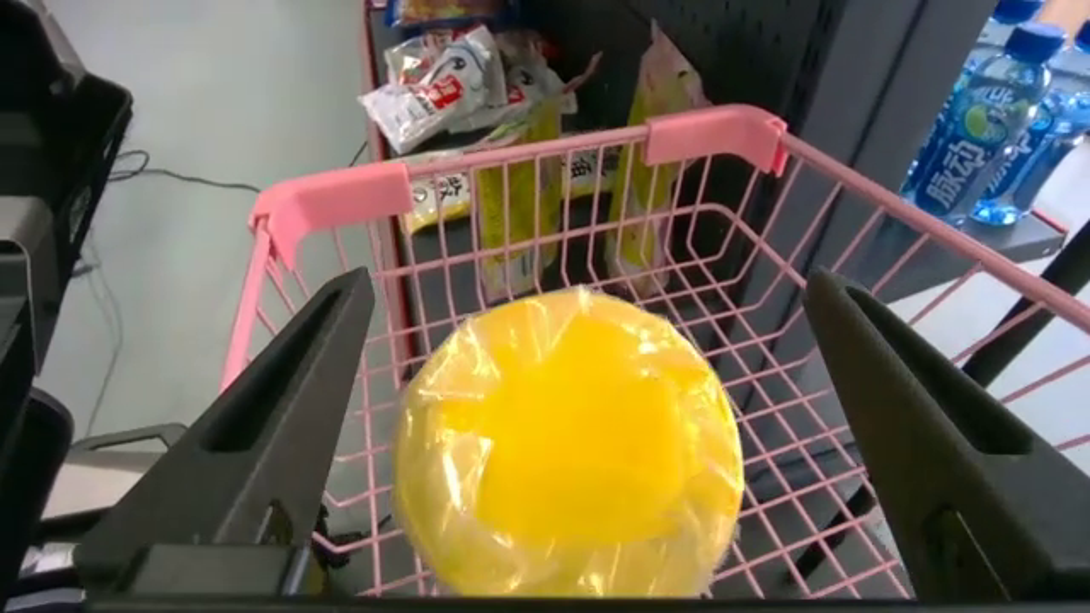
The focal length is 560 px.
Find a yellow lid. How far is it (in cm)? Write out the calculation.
Pixel: (569, 457)
Endpoints: (397, 442), (738, 442)
Span in pixels = 738 - 397 = 341 px
True span ~ 6.6 cm
Depth = focal length * true span / span in pixels = 560 * 6.6 / 341 = 10.8 cm
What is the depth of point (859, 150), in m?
0.401
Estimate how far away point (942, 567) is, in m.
0.077
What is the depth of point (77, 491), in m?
0.653
